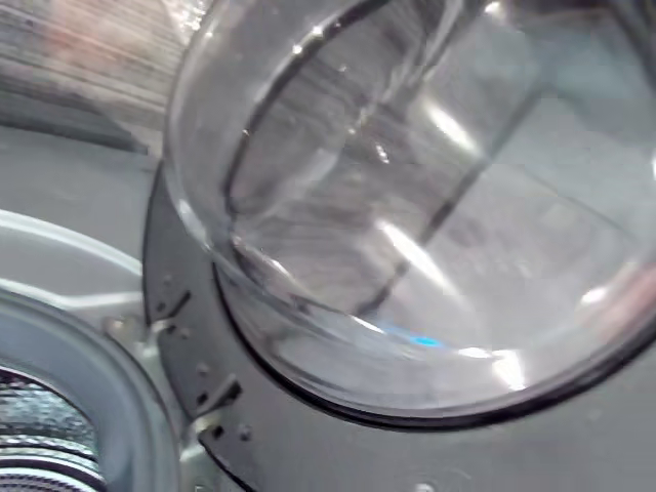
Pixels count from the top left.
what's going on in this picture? it's a close-up of a front-loading washer or dryer with its round, clear-windowed door swung open and part of the metal drum visible at the lower left.
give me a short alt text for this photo open front-load laundry machine, close up
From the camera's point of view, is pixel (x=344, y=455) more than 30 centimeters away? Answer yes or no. No
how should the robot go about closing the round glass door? push it gently, swinging it on its hinges
